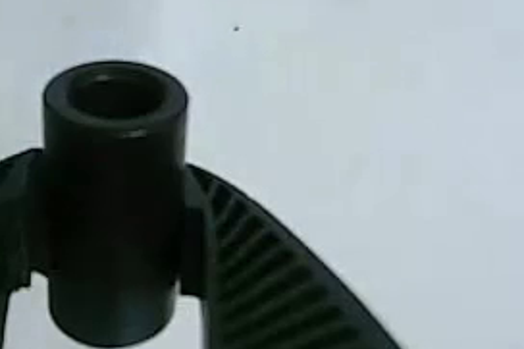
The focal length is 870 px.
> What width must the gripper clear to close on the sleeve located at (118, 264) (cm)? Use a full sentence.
The sleeve located at (118, 264) is approximately 2.3 centimeters in width.
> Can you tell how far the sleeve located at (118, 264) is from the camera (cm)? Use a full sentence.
The range from the camera to the sleeve located at (118, 264) is 13.0 centimeters.
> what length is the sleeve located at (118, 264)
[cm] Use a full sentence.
Measured end to end, the sleeve located at (118, 264) is approximately 4.5 centimeters.
